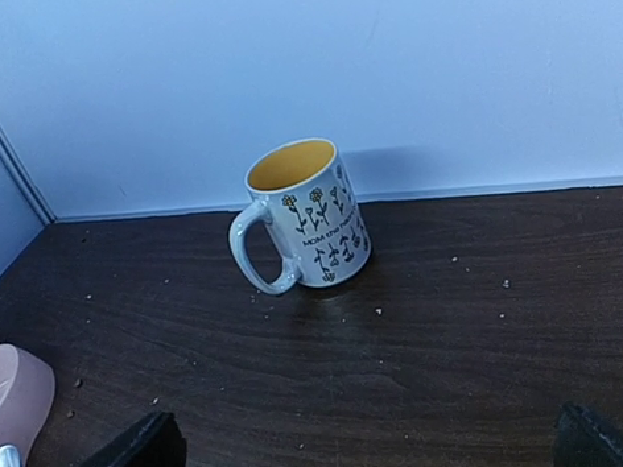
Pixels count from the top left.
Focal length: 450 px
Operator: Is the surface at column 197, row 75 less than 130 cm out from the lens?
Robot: Yes.
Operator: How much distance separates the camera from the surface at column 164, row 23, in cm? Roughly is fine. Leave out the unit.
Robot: 49
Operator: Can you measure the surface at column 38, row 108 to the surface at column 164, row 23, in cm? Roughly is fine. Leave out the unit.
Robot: 37
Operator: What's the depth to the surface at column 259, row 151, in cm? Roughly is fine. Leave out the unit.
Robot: 57
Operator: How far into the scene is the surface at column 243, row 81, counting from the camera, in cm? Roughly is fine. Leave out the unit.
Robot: 51
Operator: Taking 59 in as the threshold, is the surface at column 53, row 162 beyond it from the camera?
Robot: No.
